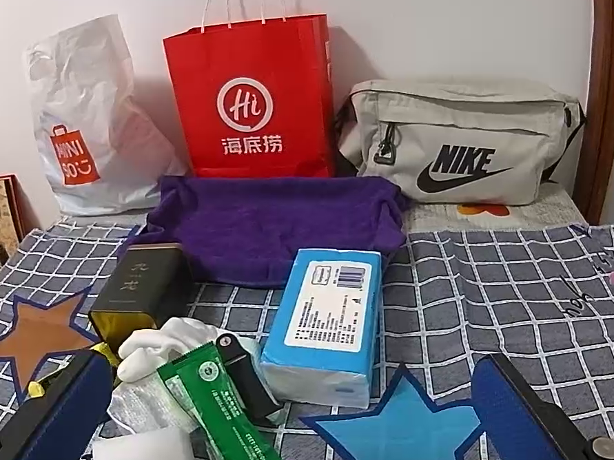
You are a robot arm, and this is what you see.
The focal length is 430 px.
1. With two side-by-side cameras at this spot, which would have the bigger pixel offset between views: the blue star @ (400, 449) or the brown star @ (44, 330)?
The blue star
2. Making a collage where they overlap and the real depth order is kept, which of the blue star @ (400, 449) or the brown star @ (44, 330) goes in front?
The blue star
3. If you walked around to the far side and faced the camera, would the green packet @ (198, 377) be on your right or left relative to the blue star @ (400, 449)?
Right
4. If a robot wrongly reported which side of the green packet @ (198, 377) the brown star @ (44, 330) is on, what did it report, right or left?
Right
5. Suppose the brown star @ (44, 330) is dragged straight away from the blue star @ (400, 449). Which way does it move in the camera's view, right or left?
Left
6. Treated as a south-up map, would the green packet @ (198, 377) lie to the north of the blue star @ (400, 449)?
No
